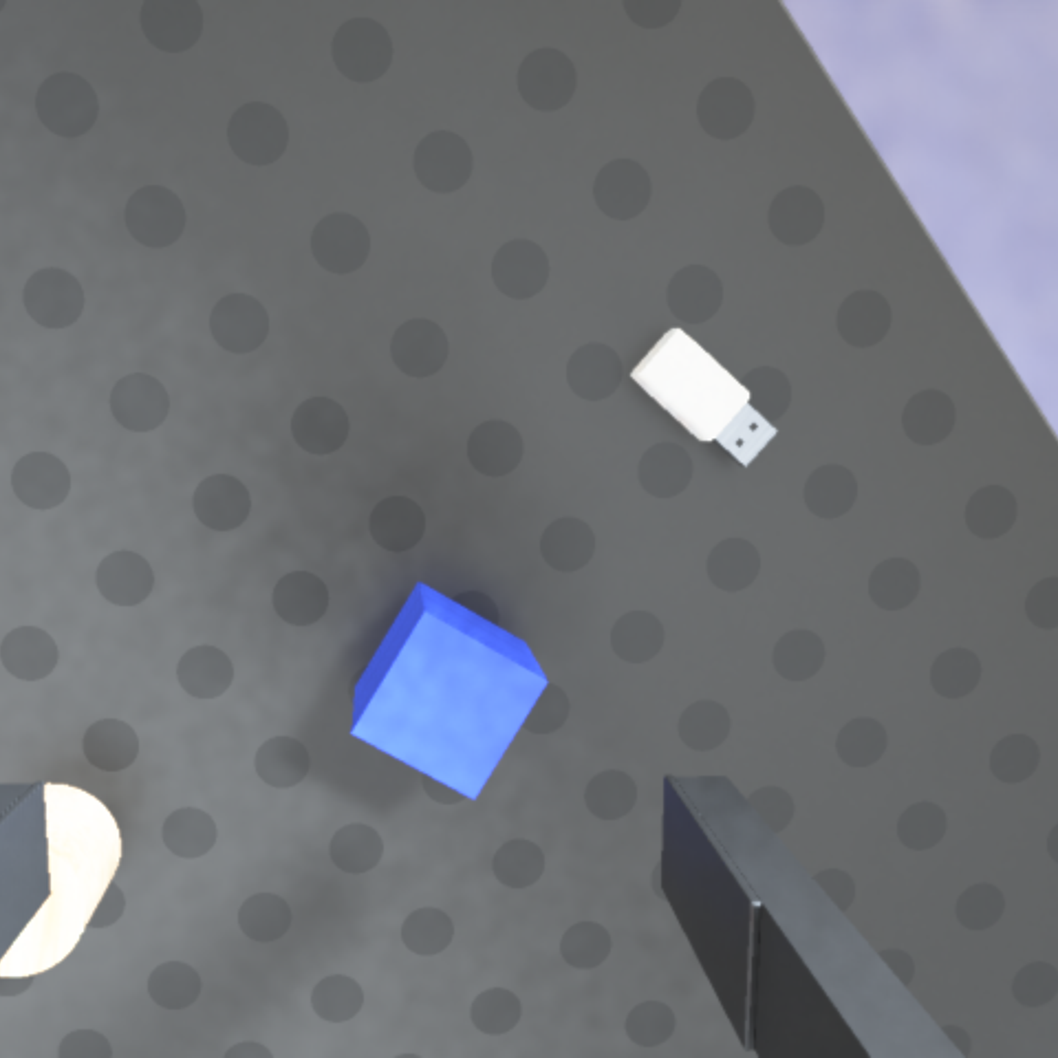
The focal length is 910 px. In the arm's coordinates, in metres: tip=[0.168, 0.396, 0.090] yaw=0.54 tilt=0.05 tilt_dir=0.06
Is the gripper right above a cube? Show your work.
Cube: at (446, 691)
Spot straight below the gripper: (365, 660)
Gap right in the image ≈ 0.020 m
Gap up in the image ≈ 0.002 m
Image right, in the arm's axes = (cos(yaw), sin(yaw)) = (cos(0.54), sin(0.54)) = (0.858, 0.514)
Image up, in the arm's axes = (-sin(yaw), cos(yaw)) = (-0.514, 0.858)
Move = gap right × image right + gap up × image up = 0.020 × (0.858, 0.514) + 0.002 × (-0.514, 0.858) = (0.016, 0.012) m
New position = tip + move = (0.168, 0.396) + (0.016, 0.012) = (0.184, 0.408) m
Length of the move = √(0.016² + 0.012²) = 0.02000 m
Lined up (within 0.02 m)? 0.02000 ≥ 0.02, so no
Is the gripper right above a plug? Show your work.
Plug: at (704, 397)
Spot straight below the gripper: (365, 660)
Gap right in the image ≈ 0.085 m
Gap up in the image ≈ 0.068 m
Image right, in the arm's axes = (cos(yaw), sin(yaw)) = (cos(0.54), sin(0.54)) = (0.858, 0.514)
Image up, in the arm's axes = (-sin(yaw), cos(yaw)) = (-0.514, 0.858)
Move = gap right × image right + gap up × image up = 0.085 × (0.858, 0.514) + 0.068 × (-0.514, 0.858) = (0.038, 0.102) m
New position = tip + move = (0.168, 0.396) + (0.038, 0.102) = (0.206, 0.498) m
Length of the move = √(0.038² + 0.102²) = 0.109 m
Lined up (within 0.02 m)? 0.109 ≥ 0.02, so no
